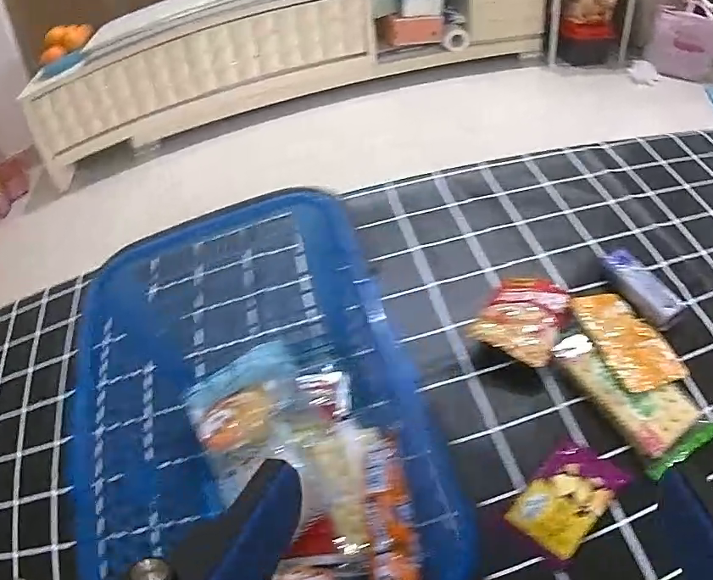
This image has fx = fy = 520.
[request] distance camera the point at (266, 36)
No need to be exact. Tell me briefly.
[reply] Somewhere near 1.40 metres.
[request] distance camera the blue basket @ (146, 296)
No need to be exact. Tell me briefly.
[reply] Somewhere near 0.34 metres.
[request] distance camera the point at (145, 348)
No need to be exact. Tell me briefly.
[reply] Somewhere near 0.34 metres.
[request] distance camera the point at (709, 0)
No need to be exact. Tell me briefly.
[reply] Somewhere near 1.40 metres.
